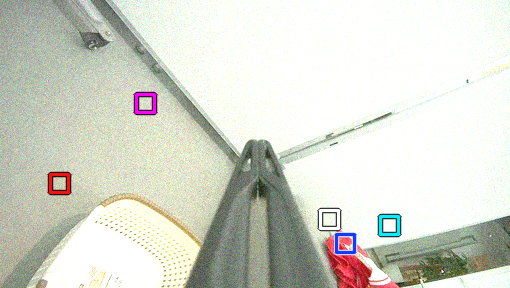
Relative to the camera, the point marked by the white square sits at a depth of 1.233m.
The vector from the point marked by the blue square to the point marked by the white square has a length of 0.591m.
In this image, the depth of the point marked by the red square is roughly 0.420m.
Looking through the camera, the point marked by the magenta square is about 0.702m away.
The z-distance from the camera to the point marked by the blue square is 0.673m.
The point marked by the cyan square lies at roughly 1.219m from the camera.
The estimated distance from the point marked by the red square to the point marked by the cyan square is 1.515m.
